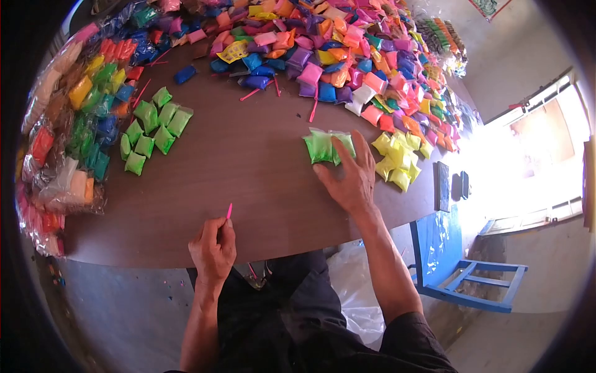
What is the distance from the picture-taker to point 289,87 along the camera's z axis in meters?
0.450

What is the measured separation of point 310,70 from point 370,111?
0.198 meters

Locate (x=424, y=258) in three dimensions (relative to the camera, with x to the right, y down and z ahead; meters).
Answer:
(0.516, 0.329, 0.680)

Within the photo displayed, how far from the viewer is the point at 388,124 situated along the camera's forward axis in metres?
0.476

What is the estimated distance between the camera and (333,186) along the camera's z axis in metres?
0.366

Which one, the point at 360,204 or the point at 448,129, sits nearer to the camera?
the point at 360,204

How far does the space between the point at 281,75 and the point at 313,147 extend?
0.240 meters

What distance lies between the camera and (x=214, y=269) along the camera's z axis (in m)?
0.269

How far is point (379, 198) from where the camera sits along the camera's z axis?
17.60 inches

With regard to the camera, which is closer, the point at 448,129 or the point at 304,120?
the point at 304,120

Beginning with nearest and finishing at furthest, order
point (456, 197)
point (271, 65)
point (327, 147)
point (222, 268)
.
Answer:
point (222, 268)
point (327, 147)
point (271, 65)
point (456, 197)

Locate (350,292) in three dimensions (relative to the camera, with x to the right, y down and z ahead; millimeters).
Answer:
(189, 475, 723)

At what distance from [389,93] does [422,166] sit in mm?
245

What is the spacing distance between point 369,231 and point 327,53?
462 millimetres

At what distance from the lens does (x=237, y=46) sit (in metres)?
0.384

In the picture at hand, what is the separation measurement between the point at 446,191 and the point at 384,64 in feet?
1.488

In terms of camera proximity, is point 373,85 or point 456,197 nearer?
point 373,85

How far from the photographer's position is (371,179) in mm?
368

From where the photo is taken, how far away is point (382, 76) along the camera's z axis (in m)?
0.465

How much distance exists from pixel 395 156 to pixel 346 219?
0.204 m

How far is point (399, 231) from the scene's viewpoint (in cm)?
118.8

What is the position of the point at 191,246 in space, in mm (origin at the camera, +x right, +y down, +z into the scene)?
(-200, 108, 270)

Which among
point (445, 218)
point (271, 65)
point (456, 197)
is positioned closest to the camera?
point (271, 65)
